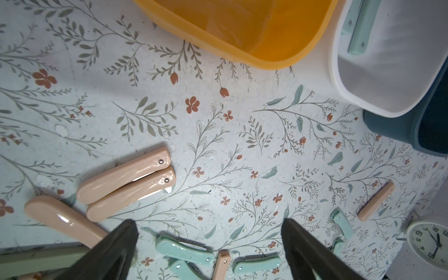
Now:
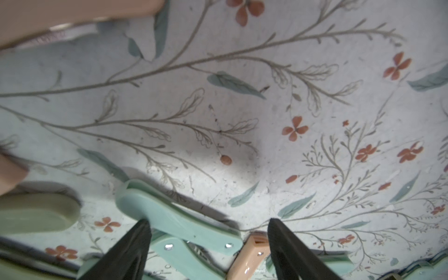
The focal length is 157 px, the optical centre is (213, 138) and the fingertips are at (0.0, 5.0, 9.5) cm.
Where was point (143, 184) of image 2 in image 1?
[166, 236]
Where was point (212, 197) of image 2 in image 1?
[196, 236]
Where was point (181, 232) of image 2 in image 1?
[184, 256]
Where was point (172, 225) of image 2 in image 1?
[180, 253]
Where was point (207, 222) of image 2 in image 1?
[196, 248]
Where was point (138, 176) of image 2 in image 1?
[164, 233]
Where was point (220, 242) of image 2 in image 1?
[203, 258]
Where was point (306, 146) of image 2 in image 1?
[232, 205]
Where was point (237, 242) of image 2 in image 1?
[211, 256]
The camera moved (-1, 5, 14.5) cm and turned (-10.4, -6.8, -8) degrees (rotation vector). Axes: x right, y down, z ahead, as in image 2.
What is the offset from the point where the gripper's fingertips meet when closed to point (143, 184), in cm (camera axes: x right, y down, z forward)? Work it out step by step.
In image 1: (166, 236)
Lens distortion: small
Corrected for the turn = (166, 236) rotated by (10.4, 6.8, 8) degrees = (179, 193)
Disparity in x = 179 - 143 = 36 px
Pixels from centre = 179 - 213 = -34 px
Depth = (focal length × move right - pixels from centre × move ahead) / disparity = (157 × (-1) - (-34) × 14.5) / 36 = (-157 - (-493)) / 36 = 336 / 36 = 9.3 cm
Right of the camera ≈ -4.1 cm
Down from the camera ≈ 2.5 cm
From the fingertips = (right, down, depth) - fingertips = (-4.1, 2.5, 9.3) - (0.0, 5.0, 9.5) = (-4.1, -2.5, -0.2) cm
Would the fingertips close on that exact spot? no
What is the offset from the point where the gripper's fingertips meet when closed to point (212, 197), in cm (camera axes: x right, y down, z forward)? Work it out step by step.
In image 1: (196, 236)
Lens distortion: small
Corrected for the turn = (196, 236) rotated by (10.4, 6.8, 8) degrees = (205, 198)
Disparity in x = 205 - 212 = -7 px, too small to triangulate
Depth ≈ 10.2 cm
Right of the camera ≈ -0.1 cm
Down from the camera ≈ 3.5 cm
From the fingertips = (right, down, depth) - fingertips = (-0.1, 3.5, 10.2) - (0.0, 5.0, 9.5) = (-0.1, -1.5, 0.7) cm
Would the fingertips close on that exact spot? maybe
